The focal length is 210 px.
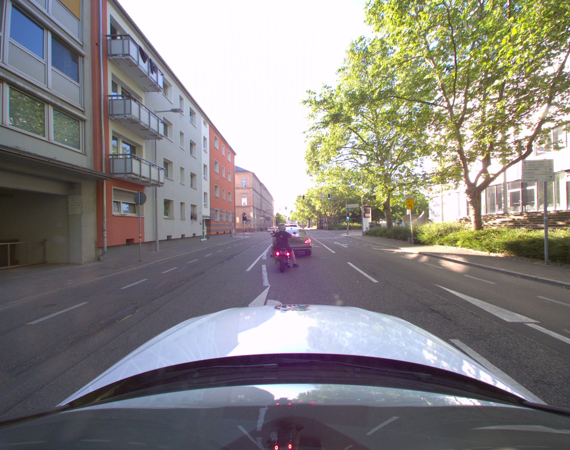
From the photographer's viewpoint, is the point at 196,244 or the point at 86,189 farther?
the point at 196,244

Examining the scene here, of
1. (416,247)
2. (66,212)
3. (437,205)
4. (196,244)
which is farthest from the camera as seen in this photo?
(437,205)

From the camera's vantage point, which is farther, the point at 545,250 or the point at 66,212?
the point at 66,212

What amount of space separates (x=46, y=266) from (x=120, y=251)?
2.69 meters

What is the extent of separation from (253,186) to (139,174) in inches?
1608

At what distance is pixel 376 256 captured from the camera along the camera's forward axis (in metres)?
9.94

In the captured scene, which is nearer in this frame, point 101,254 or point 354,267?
point 354,267

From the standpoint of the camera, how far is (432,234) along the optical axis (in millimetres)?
13304

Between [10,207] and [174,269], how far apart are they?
8080mm

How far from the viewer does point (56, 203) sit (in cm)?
908

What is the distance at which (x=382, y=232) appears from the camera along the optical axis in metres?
21.1

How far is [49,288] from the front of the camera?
581 cm

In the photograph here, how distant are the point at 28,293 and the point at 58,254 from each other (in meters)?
4.90

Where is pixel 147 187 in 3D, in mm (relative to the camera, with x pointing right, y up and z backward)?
(-8358, 2076, -12545)

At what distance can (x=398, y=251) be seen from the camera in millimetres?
12207

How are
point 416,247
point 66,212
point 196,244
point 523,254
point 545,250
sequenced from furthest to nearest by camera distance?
point 196,244 → point 416,247 → point 66,212 → point 523,254 → point 545,250

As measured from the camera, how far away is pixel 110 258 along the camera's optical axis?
33.2 feet

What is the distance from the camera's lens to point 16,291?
5.46m

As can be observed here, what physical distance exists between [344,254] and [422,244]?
7.09 m

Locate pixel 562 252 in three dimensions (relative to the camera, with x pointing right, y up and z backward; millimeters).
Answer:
(8937, -937, -6973)

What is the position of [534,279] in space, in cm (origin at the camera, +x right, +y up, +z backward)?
(684, -153, -595)

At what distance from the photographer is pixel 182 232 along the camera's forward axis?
1645 cm

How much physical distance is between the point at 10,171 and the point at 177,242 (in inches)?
377
